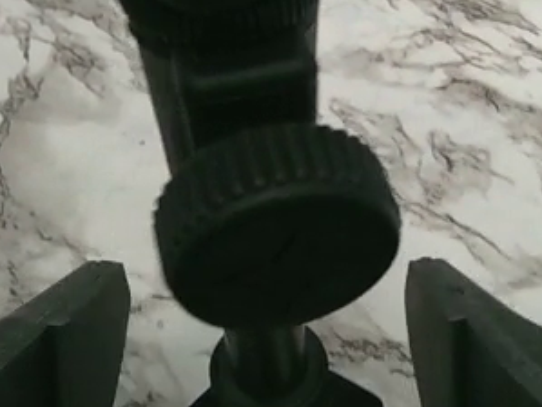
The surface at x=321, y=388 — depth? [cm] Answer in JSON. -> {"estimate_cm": 13.5}
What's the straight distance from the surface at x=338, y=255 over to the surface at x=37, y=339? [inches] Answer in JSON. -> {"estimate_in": 2.2}
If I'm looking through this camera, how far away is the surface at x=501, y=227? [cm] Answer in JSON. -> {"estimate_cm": 24.1}
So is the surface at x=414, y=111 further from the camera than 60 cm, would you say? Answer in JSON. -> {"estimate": false}
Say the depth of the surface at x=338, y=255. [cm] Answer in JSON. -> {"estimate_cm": 6.2}
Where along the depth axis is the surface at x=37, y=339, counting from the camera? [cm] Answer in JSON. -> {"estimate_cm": 10.1}
